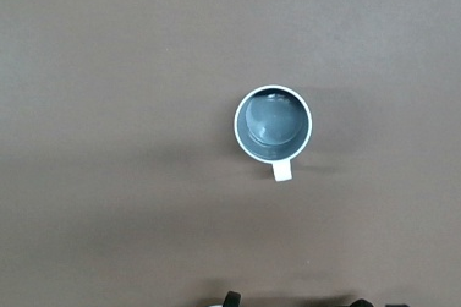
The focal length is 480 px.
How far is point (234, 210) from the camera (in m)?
0.614
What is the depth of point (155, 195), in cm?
61.4
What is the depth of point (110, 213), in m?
0.619
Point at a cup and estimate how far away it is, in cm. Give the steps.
Pixel: (272, 122)
Opposite edges: (251, 155), (302, 99)
Apparent span = sqrt((302 - 251)**2 + (155 - 99)**2) = 76 px
Real span ~ 9.4 cm
Depth = focal length * real span / apparent span = 480 * 9.4 / 76 = 59.4 cm
